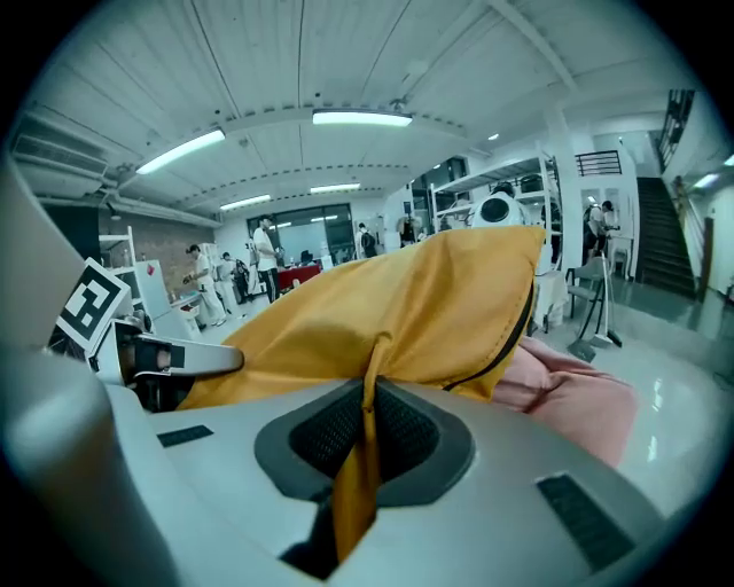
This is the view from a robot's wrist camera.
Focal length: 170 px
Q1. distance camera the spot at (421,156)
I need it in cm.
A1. 319

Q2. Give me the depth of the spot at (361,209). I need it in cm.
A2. 496

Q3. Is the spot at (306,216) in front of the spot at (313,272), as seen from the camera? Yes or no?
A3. No.

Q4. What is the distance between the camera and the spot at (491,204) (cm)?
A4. 86

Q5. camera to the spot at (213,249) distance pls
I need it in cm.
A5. 365

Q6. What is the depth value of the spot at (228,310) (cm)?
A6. 330

